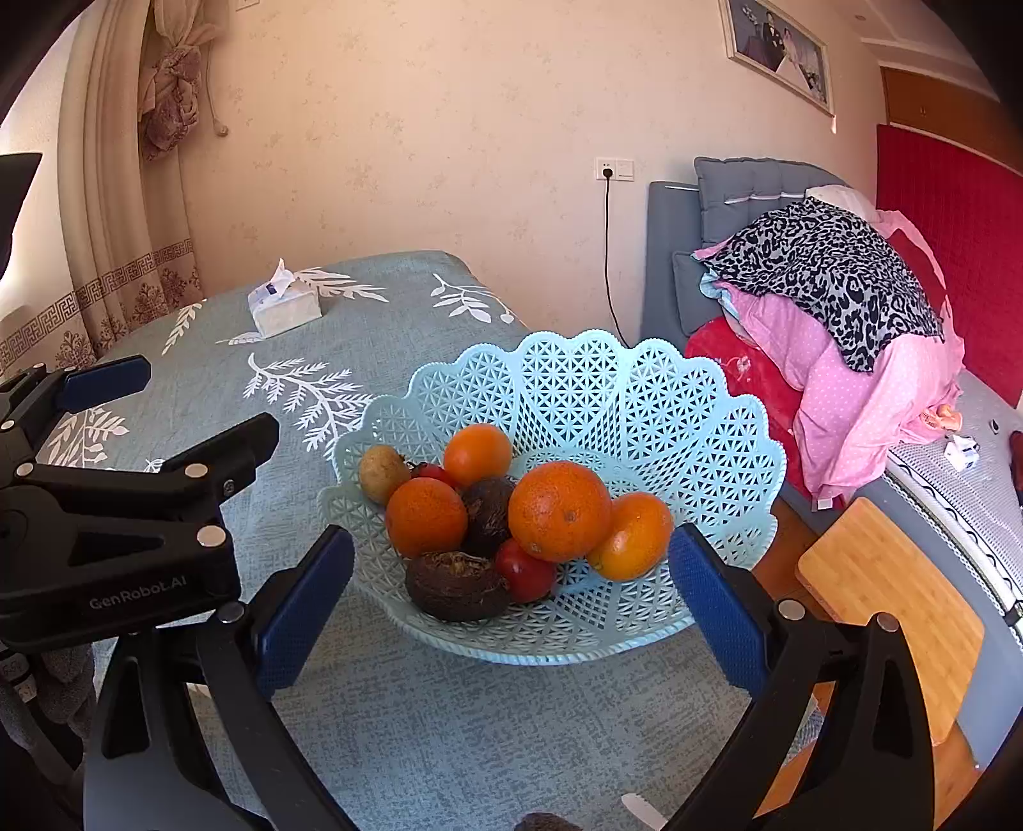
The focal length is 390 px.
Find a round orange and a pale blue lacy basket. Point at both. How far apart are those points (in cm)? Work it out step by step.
Round orange: at (559, 509), depth ~ 13.5 cm
Pale blue lacy basket: at (648, 417), depth ~ 23.2 cm
Difference in the image plane ~ 7.6 cm
Depth difference = 23.2 - 13.5 = 9.7 cm
Straight-line distance = sqrt(difference in the image plane**2 + depth difference**2) = sqrt(7.6**2 + 9.7**2) = 12.3 cm
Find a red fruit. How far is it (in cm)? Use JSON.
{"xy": [531, 578], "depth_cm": 15.0}
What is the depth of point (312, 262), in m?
1.126
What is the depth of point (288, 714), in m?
0.113
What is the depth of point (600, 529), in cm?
13.9
